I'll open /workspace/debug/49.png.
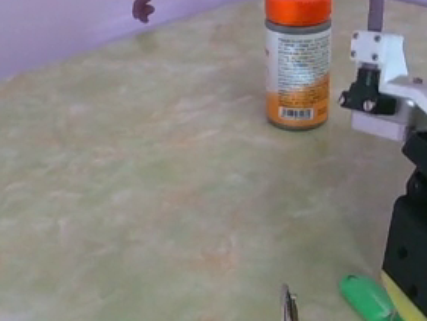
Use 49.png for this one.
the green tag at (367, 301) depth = 313 millimeters
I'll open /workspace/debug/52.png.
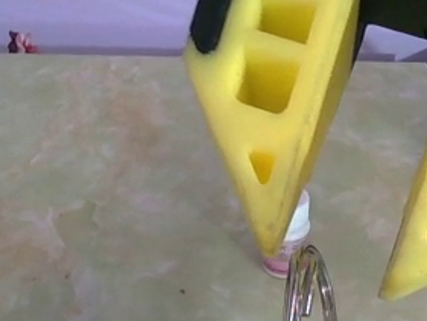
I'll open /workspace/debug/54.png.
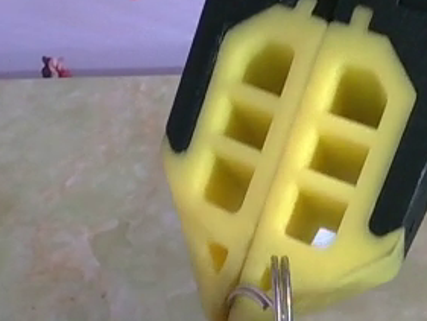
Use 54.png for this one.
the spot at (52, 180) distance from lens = 504 millimeters
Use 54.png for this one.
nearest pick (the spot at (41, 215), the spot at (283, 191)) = the spot at (283, 191)
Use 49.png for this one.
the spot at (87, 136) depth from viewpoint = 503 millimeters
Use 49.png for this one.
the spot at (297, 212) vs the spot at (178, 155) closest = the spot at (297, 212)
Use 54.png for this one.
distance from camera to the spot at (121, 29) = 710 millimeters
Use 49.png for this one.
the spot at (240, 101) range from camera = 543 millimeters
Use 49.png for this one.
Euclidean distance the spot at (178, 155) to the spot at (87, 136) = 85 millimeters
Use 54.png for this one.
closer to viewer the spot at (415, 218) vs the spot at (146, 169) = the spot at (415, 218)
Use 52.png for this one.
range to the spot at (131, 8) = 689 millimeters
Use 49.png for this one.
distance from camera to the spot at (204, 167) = 450 millimeters
